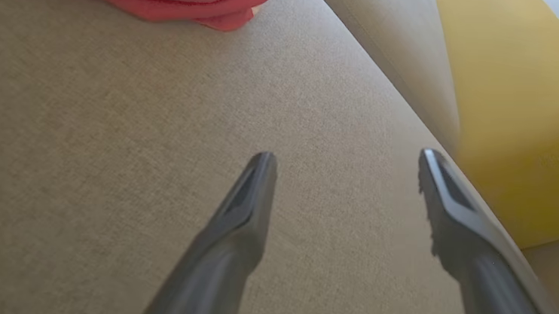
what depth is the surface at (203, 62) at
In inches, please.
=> Somewhere near 9.3 inches.
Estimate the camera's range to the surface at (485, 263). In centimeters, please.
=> The camera is 6.6 centimeters from the surface at (485, 263).
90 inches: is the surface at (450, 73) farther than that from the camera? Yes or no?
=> No
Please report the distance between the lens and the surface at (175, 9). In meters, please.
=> I'd estimate 0.218 meters.
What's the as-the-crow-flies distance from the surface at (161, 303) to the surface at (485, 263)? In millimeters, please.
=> About 60 millimeters apart.
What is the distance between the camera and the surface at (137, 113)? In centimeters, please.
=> Around 19.4 centimeters.
